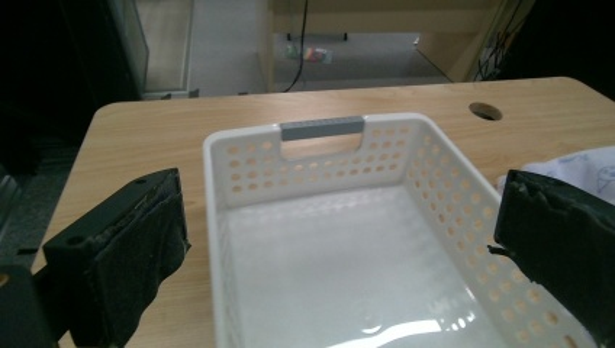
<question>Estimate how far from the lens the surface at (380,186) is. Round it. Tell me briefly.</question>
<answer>The distance from the camera to the surface at (380,186) is 34 centimeters.</answer>
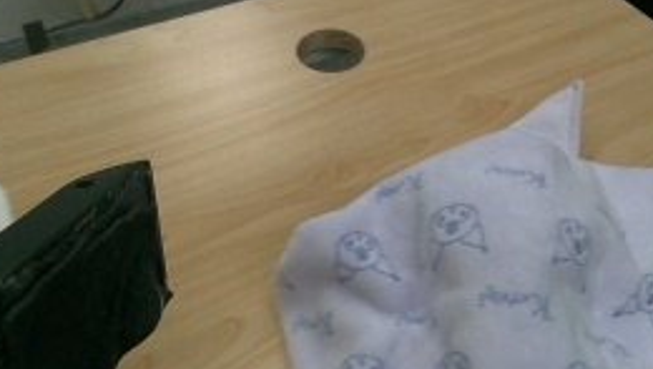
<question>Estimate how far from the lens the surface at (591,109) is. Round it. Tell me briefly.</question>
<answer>The distance from the camera to the surface at (591,109) is 35 centimeters.</answer>
